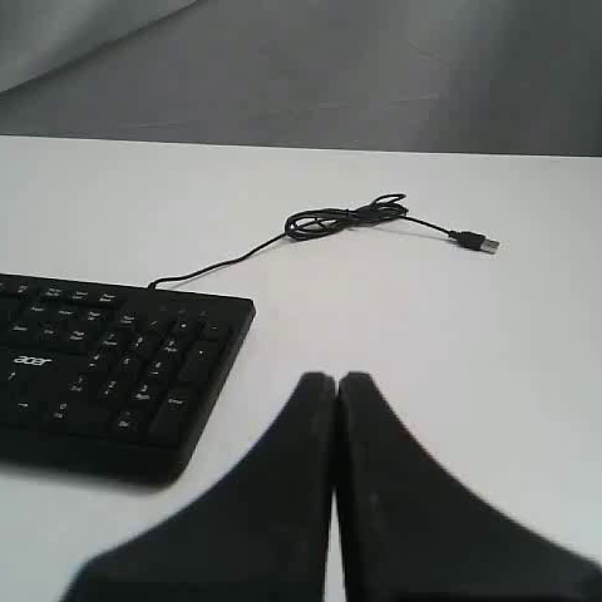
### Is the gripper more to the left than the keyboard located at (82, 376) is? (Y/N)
N

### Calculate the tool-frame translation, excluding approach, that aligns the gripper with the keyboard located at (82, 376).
Left 130 mm, then down 91 mm.

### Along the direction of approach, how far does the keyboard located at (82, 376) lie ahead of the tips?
About 190 mm.

